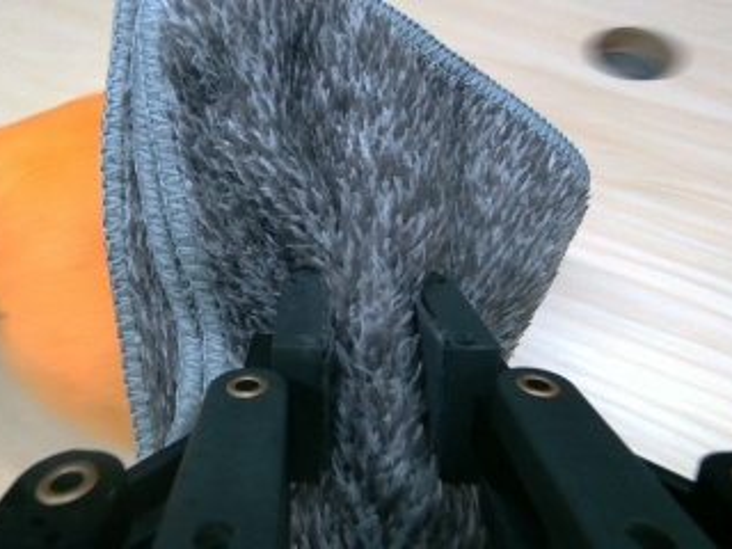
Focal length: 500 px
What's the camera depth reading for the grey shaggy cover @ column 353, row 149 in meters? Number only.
0.096
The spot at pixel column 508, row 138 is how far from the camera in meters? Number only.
0.119
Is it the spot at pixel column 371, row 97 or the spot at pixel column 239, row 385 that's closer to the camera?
spot at pixel column 239, row 385
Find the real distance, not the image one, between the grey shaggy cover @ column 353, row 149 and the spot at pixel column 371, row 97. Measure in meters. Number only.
0.012
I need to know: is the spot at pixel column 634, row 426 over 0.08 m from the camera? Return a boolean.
true
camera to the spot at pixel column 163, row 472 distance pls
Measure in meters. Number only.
0.063
